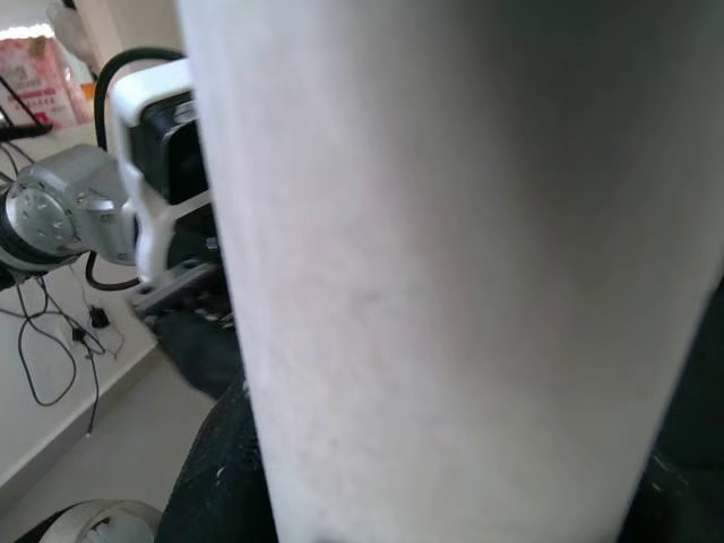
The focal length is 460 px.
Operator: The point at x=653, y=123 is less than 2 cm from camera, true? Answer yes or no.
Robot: no
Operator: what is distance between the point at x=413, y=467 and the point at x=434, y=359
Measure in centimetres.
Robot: 1.6
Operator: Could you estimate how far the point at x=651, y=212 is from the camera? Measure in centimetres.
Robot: 4.5
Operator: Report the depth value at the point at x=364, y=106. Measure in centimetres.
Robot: 4.2
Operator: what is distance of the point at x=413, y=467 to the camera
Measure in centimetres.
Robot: 5.7
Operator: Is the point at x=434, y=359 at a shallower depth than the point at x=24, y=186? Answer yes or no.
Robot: yes
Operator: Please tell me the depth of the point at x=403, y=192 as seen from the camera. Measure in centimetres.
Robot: 4.5
